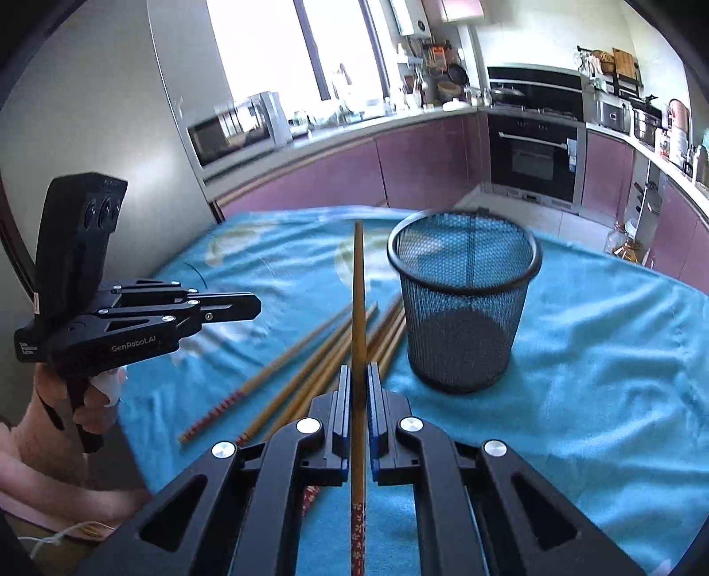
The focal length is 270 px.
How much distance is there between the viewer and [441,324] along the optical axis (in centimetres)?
14.4

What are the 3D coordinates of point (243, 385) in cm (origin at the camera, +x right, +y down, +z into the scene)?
(-10.2, 7.1, 22.4)

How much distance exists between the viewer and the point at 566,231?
147.2cm

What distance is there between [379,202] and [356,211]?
2.813 feet

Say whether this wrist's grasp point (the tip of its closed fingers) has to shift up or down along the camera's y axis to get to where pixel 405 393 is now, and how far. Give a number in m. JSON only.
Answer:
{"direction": "down", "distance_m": 0.026}

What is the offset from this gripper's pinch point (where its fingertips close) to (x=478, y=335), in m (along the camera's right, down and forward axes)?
(0.067, -0.021, 0.011)

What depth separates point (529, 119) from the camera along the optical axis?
4.561 ft

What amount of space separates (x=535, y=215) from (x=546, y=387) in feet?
6.987

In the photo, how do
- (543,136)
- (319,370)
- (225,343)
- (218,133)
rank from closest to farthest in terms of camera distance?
(319,370), (225,343), (218,133), (543,136)

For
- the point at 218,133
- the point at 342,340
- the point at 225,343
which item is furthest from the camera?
the point at 218,133

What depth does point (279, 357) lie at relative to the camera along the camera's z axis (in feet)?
0.790

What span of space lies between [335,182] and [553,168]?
183.8cm

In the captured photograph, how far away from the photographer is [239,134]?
77.3cm

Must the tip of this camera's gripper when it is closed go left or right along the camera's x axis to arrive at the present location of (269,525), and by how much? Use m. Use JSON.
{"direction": "left", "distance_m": 0.018}

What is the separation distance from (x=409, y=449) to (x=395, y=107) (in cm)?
246.6

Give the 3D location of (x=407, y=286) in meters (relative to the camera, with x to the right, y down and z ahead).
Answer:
(0.028, -0.011, 0.146)

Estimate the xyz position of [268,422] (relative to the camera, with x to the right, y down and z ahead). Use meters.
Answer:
(-0.069, 0.091, 0.192)

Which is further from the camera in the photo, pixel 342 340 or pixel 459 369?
pixel 342 340

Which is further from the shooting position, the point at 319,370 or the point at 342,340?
the point at 342,340

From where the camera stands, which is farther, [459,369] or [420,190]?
[420,190]

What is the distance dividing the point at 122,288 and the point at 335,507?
0.212m

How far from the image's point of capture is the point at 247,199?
73.4 centimetres

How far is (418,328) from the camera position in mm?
162

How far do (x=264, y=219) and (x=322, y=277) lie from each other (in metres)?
0.278

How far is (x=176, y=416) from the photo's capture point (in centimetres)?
20.8

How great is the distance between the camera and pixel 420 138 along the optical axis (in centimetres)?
126.0

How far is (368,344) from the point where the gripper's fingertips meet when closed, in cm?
9.6
